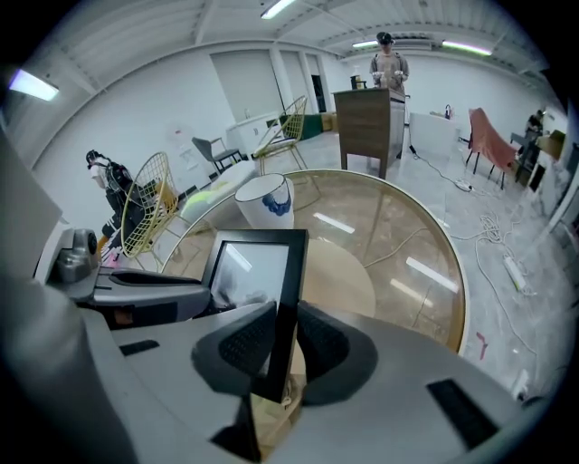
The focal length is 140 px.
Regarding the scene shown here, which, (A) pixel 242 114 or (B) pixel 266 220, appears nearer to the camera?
(B) pixel 266 220

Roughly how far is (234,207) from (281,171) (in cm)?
143.3

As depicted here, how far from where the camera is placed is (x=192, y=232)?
0.35m

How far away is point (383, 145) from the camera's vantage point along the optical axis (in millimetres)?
828

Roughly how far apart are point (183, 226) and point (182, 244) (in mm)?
1367

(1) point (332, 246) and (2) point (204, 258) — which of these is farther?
(1) point (332, 246)

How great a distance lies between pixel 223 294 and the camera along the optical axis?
4.48 inches

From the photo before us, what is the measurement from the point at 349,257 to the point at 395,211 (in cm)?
21.8

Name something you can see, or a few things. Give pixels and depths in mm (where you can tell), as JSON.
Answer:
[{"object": "person", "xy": [388, 62]}, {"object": "white cup", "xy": [266, 200], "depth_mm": 159}]

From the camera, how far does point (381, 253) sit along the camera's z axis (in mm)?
339

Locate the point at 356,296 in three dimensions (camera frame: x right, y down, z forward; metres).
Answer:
(0.199, 0.177, 0.359)

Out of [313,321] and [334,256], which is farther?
[334,256]

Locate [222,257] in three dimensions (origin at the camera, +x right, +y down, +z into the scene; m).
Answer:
(-0.066, 0.021, 0.126)

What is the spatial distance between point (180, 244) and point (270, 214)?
1.045ft

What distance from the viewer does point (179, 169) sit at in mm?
1950

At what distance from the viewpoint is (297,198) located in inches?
18.01

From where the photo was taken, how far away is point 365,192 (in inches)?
12.76

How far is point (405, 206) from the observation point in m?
0.24
